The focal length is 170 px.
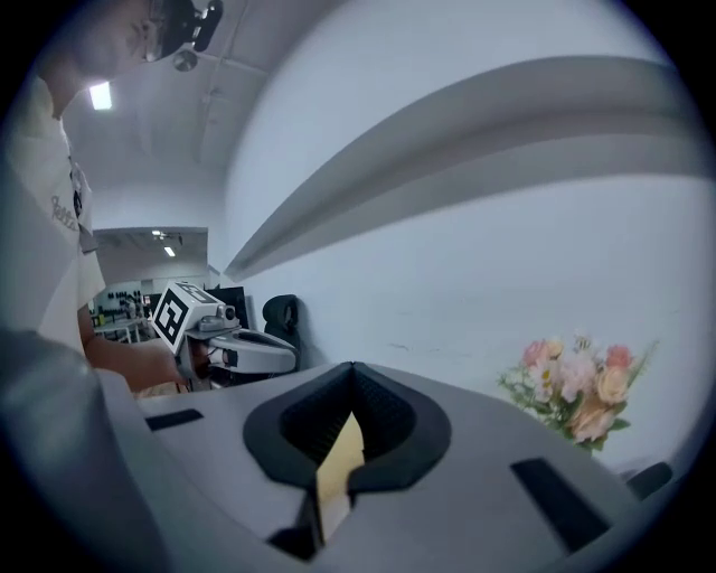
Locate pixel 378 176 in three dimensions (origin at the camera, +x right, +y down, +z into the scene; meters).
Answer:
(0.065, -0.329, 0.467)

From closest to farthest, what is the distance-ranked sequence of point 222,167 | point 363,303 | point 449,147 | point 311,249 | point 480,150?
point 480,150
point 449,147
point 363,303
point 311,249
point 222,167

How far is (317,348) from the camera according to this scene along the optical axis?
772 mm

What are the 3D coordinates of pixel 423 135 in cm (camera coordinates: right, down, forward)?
(15.1, -33.7, 29.9)

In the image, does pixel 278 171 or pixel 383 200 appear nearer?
pixel 383 200

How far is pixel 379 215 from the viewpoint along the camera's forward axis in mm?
487

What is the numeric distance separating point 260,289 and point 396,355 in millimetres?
1269

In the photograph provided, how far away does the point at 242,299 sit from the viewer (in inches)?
56.30

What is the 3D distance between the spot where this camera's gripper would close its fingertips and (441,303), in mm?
354

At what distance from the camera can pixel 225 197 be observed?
1.960 meters

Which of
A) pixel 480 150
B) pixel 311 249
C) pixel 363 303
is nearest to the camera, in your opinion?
pixel 480 150

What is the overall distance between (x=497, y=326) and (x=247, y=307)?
208.1cm

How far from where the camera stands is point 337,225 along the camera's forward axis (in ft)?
2.013

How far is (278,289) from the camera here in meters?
1.035

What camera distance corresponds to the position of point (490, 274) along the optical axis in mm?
311

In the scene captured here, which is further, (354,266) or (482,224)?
(354,266)

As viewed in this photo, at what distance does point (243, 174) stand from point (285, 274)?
1008 millimetres

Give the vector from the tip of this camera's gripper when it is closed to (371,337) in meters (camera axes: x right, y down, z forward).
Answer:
(0.055, 0.127, 0.436)

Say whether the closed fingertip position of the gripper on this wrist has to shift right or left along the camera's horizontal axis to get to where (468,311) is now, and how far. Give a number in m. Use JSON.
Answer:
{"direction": "right", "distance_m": 0.262}

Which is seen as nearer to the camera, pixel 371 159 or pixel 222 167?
pixel 371 159

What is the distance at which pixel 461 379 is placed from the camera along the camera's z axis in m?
0.355

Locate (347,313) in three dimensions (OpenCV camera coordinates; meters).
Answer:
(-0.037, 0.114, 0.614)

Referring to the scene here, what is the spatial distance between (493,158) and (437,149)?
5.57 inches

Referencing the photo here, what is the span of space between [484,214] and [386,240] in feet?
0.865

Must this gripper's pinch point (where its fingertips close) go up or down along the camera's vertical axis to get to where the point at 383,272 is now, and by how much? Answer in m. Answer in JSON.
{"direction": "up", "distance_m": 0.084}

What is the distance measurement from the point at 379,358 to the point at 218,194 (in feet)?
10.790

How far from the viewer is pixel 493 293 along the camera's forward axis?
30.8 cm
